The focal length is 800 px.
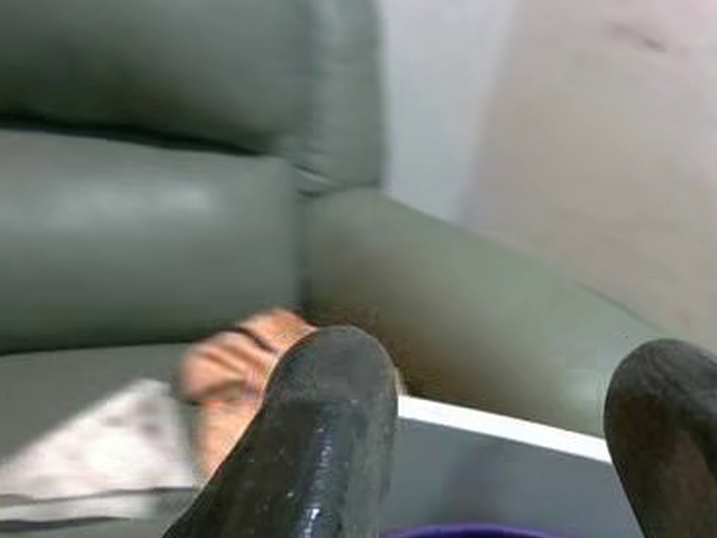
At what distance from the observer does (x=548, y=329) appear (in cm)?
81.2

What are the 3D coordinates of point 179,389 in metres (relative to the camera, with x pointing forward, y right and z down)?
(0.832, -0.182, 0.125)

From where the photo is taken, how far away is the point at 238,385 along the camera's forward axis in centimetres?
81.2

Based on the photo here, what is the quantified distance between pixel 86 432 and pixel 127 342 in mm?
189

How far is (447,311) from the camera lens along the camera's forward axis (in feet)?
2.82

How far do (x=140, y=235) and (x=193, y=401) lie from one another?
0.22 metres

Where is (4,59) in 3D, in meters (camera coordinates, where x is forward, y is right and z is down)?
(0.893, -0.374, -0.223)

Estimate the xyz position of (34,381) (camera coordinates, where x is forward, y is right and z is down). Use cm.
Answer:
(84.5, -33.2, 11.7)

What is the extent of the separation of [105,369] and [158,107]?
1.022ft

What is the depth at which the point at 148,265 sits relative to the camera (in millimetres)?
926

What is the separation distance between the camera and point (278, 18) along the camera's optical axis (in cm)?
101.8

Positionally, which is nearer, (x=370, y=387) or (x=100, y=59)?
(x=370, y=387)

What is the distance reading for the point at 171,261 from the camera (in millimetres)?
936

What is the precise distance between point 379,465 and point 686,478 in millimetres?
31

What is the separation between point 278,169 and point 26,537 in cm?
56.9

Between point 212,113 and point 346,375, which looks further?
point 212,113

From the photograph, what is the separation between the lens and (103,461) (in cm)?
72.1

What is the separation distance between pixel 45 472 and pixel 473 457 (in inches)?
16.05

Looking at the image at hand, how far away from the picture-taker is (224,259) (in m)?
0.97

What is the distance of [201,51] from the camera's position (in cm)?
94.9
